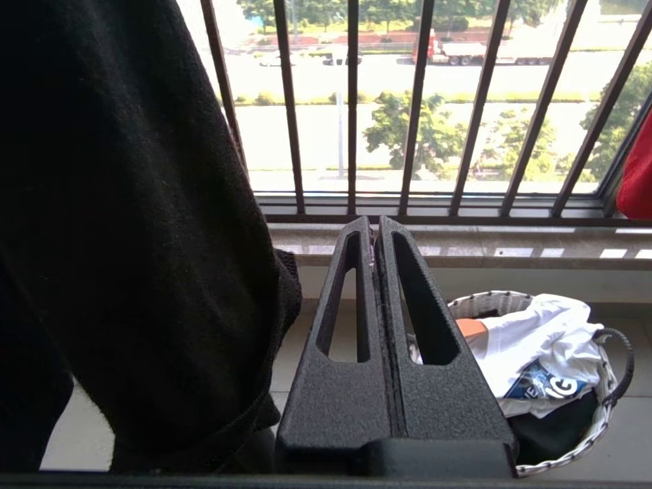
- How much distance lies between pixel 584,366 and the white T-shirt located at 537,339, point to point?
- 3.6 inches
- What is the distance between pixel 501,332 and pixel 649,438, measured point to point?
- 22.9 inches
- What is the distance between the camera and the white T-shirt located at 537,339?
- 33.8 inches
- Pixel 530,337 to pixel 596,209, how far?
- 19.5 inches
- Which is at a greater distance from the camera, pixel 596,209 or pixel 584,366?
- Pixel 596,209
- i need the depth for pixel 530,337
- 34.4 inches
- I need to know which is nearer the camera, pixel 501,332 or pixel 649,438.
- Pixel 501,332
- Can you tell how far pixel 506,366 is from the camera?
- 33.6 inches
